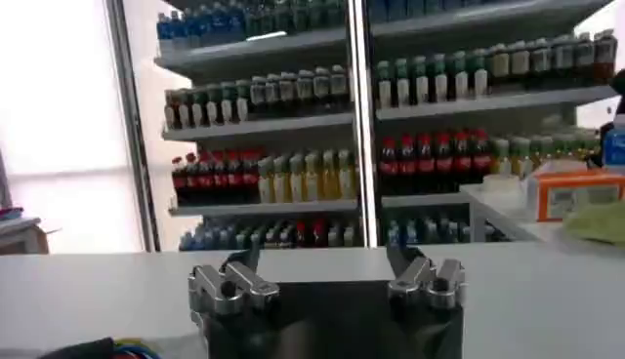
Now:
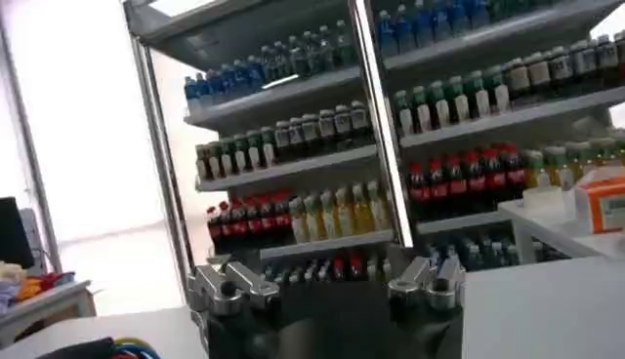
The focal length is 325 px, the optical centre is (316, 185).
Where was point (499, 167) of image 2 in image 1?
[467, 150]
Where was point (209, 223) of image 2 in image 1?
[174, 174]
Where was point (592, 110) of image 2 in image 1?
[562, 107]
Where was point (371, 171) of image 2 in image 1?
[344, 139]
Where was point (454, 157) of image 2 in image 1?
[426, 136]
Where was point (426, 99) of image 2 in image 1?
[408, 73]
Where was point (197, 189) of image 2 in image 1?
[163, 137]
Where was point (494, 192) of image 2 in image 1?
[458, 174]
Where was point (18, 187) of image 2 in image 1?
out of view
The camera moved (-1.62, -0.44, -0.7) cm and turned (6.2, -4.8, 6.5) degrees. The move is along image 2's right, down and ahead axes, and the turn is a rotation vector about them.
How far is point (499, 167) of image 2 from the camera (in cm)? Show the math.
In image 1: (467, 150)
Lens distortion: small
With the camera's turn undone = (467, 150) rotated by (-6.2, 4.8, -6.5) degrees = (497, 166)
Parallax in x = 497 - 499 = -2 px, too small to triangulate
Depth ≈ 124.5 cm
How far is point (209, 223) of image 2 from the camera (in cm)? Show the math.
In image 1: (174, 174)
Lens distortion: small
With the camera's turn undone = (174, 174) rotated by (-6.2, 4.8, -6.5) degrees = (206, 223)
Parallax in x = 206 - 209 = -3 px, too small to triangulate
Depth ≈ 157.0 cm
